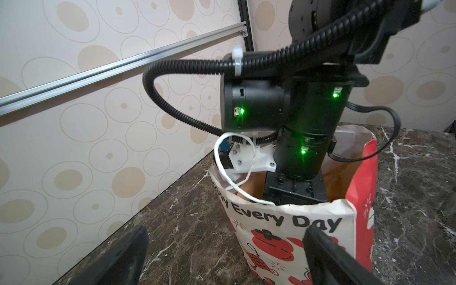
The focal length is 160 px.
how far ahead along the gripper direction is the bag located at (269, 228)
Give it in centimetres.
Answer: 6.2 cm forward.
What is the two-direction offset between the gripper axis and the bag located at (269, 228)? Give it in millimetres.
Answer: It's 52 mm right and 78 mm down in the gripper's frame.
